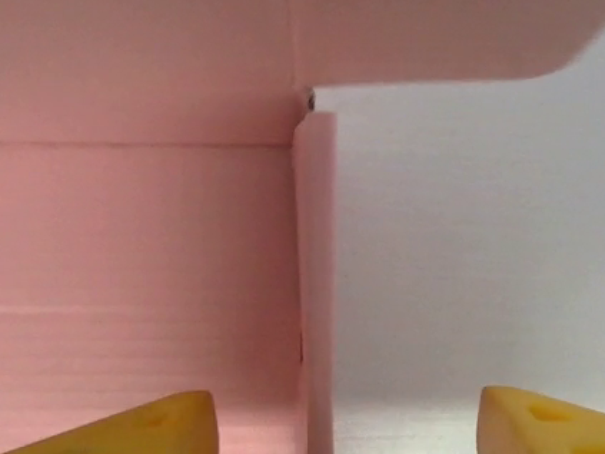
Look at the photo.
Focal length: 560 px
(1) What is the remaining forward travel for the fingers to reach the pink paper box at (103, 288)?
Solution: 3.2 cm
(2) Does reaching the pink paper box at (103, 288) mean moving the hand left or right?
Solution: Left
